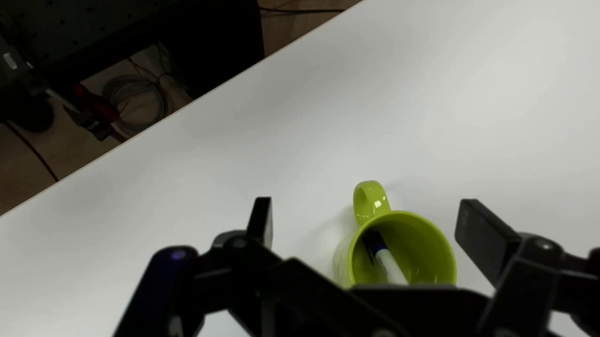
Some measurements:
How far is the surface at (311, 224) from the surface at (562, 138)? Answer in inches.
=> 12 inches
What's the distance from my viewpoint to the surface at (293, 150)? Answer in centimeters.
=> 39 centimeters
